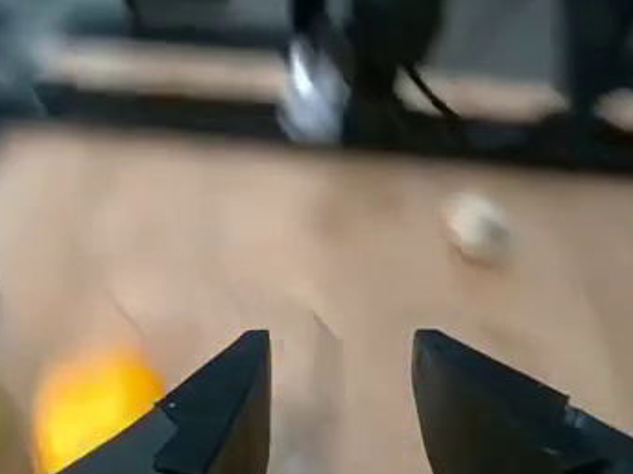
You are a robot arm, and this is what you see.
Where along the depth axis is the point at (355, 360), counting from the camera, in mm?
~418 mm
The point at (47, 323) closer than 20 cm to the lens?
no
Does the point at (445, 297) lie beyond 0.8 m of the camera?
no
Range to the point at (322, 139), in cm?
~62.8 cm
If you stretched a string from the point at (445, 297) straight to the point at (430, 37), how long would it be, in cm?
~22.2 cm
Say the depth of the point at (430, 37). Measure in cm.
~52.1 cm
